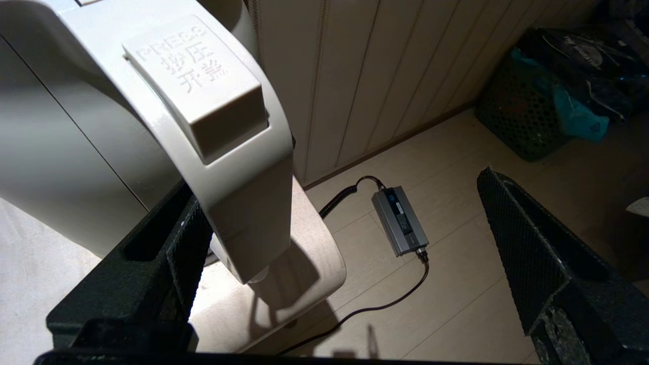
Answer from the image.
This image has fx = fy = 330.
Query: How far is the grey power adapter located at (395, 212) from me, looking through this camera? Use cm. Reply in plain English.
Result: The grey power adapter located at (395, 212) has a depth from the camera of 107.8cm.
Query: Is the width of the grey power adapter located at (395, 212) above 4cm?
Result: yes
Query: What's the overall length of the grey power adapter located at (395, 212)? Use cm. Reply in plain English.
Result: Measured along its longest side, the grey power adapter located at (395, 212) is about 22.9cm.
